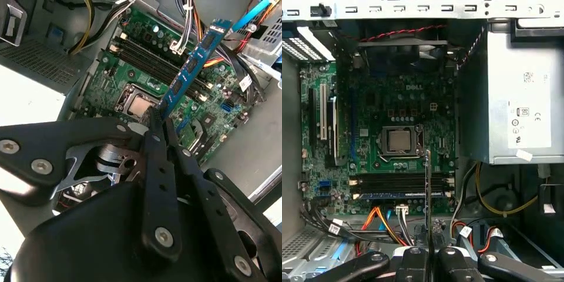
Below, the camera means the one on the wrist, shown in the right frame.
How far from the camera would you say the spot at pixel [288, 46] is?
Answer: 299 millimeters
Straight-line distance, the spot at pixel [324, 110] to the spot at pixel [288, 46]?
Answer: 98 millimeters
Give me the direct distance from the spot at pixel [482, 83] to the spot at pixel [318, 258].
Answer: 272 millimeters
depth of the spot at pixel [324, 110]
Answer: 353 millimeters
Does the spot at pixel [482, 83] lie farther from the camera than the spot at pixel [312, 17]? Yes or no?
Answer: yes
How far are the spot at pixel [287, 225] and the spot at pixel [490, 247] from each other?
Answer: 291 millimeters
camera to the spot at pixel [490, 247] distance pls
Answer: 337 millimeters
